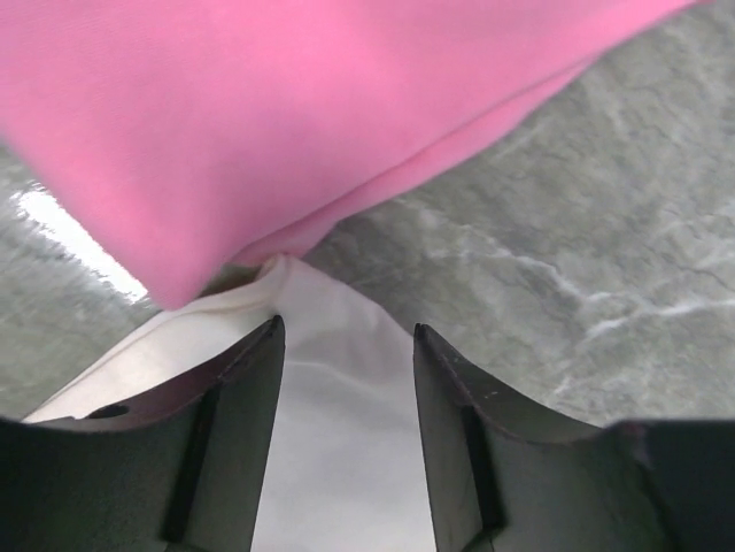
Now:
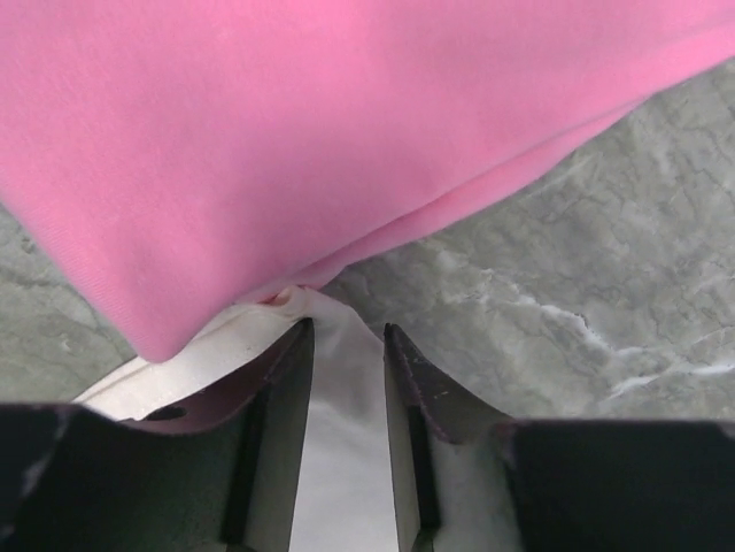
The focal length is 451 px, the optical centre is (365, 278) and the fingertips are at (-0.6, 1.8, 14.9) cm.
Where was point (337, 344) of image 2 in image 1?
[327, 307]
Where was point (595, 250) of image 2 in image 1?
[562, 203]
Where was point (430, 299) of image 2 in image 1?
[415, 255]
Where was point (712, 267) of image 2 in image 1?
[668, 215]
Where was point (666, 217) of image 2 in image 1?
[623, 171]
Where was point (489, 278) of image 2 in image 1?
[468, 233]
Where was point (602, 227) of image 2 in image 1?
[566, 181]
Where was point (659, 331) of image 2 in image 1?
[625, 277]
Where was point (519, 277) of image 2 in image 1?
[495, 231]
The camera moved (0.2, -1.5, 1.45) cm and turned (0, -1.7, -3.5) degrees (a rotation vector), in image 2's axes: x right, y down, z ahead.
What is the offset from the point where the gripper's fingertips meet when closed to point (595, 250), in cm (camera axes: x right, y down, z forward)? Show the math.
In image 1: (562, 203)
Lens distortion: small
With the camera's turn undone = (562, 203) rotated by (0, 1.7, 3.5) degrees = (582, 215)
Parallax in y = 215 - 250 = -35 px
Pixels from centre = 215 - 278 = -63 px
Depth = (focal length × move down - pixels from centre × move ahead) / parallax = (451 × (-1.5) - (-63) × 1.45) / (-35) = (-676.5 - (-91.35)) / (-35) = -585.15 / (-35) = 16.7 cm
Right of the camera = (x - centre x) × depth / focal length = (595 - 365) × 16.7 / 451 = 8.5 cm
Down from the camera = (y - centre y) × depth / focal length = (250 - 278) × 16.7 / 451 = -1.0 cm
Offset = (right, down, depth) - fingertips = (8.5, -1.0, 16.7) - (-0.6, 1.8, 14.9) = (9.1, -2.8, 1.8) cm
Between the fingers? no
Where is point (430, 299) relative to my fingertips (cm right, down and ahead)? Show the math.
In image 1: (415, 255)
Lens distortion: small
With the camera's turn undone = (415, 255) rotated by (0, 1.7, 3.5) degrees = (430, 258)
Parallax in y = 258 - 299 = -41 px
Pixels from centre = 258 - 278 = -20 px
Depth = (focal length × move down - pixels from centre × move ahead) / parallax = (451 × (-1.5) - (-20) × 1.45) / (-41) = (-676.5 - (-29)) / (-41) = -647.5 / (-41) = 15.8 cm
Right of the camera = (x - centre x) × depth / focal length = (430 - 365) × 15.8 / 451 = 2.3 cm
Down from the camera = (y - centre y) × depth / focal length = (299 - 278) × 15.8 / 451 = 0.7 cm
Offset = (right, down, depth) - fingertips = (2.3, 0.7, 15.8) - (-0.6, 1.8, 14.9) = (2.9, -1.1, 0.9) cm
Between the fingers? maybe
